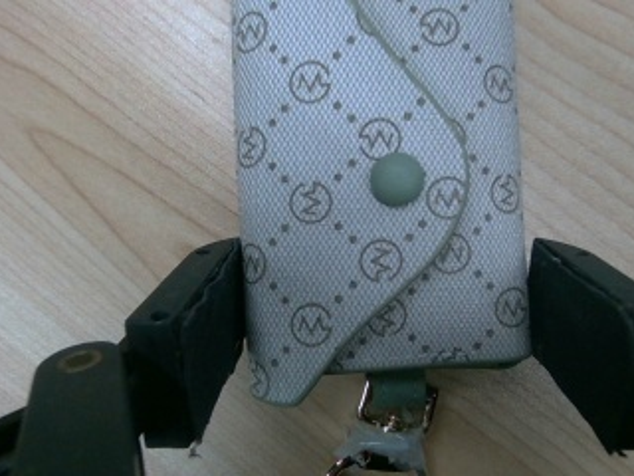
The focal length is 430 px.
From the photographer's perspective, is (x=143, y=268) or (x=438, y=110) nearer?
(x=438, y=110)

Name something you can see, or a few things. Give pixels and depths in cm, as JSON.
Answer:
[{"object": "grey key pouch", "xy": [375, 149], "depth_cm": 7.5}, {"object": "metal clasp", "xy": [379, 411], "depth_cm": 10.0}]

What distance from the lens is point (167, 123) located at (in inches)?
4.46

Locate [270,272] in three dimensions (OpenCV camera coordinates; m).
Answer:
(-0.008, 0.006, 0.080)

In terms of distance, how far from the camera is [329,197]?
77mm

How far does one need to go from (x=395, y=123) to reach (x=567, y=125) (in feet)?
0.203

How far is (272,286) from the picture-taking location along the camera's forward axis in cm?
8.0

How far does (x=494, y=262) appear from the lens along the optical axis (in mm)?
83

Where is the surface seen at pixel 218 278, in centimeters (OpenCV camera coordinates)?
(-1.7, 0.7, 7.8)

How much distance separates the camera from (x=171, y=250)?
0.370 feet

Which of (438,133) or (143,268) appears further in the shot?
(143,268)

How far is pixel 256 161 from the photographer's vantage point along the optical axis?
0.080 meters

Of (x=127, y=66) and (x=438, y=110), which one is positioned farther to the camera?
(x=127, y=66)

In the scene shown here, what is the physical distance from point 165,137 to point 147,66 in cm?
1.9

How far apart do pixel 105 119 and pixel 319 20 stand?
67mm

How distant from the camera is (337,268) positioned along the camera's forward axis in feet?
0.254

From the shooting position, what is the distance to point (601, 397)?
0.066 m

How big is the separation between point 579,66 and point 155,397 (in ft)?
0.404
